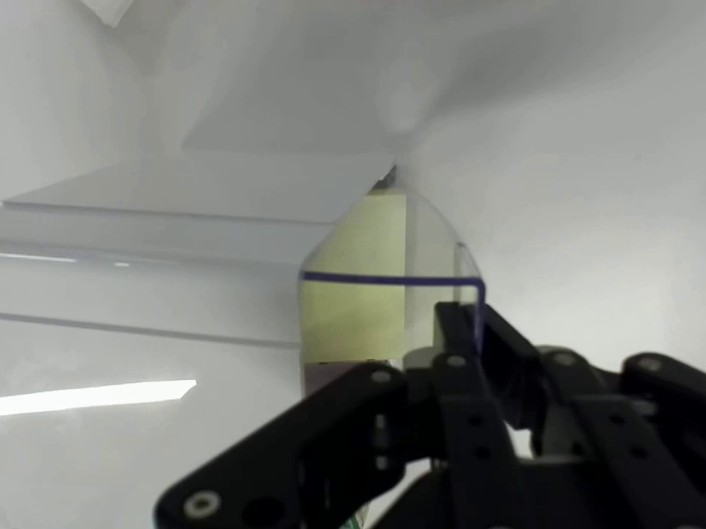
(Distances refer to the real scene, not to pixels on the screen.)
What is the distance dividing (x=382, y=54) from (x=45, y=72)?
173 millimetres

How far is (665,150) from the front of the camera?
0.704 ft

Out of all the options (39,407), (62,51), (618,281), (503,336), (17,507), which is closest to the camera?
(503,336)

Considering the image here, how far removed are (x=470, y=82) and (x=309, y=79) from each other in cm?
7.1

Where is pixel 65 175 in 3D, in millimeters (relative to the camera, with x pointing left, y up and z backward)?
(155, 48, -300)

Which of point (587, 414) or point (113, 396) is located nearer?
point (587, 414)

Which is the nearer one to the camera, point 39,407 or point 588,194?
point 39,407

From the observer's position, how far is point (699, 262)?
0.228 meters

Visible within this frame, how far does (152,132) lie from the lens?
0.274 m

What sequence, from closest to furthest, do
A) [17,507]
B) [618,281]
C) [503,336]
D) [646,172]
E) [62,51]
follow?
[503,336]
[17,507]
[646,172]
[618,281]
[62,51]

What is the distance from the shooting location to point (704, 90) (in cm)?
20.3

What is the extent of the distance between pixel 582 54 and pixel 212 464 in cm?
20.0

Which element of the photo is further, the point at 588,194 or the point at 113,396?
the point at 588,194

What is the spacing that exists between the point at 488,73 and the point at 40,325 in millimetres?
185

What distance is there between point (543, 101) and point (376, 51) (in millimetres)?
73

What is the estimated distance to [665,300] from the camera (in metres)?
0.239

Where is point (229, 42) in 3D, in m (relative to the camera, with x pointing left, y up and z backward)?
(0.055, 0.100, -0.246)

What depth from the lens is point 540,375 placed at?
0.121 metres

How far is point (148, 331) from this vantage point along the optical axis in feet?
0.485

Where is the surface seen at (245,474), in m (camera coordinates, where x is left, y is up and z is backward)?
(0.018, -0.035, -0.091)

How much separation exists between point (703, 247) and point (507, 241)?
0.081 meters

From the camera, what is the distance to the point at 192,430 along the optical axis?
159 millimetres

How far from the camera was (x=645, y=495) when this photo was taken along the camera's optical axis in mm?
75
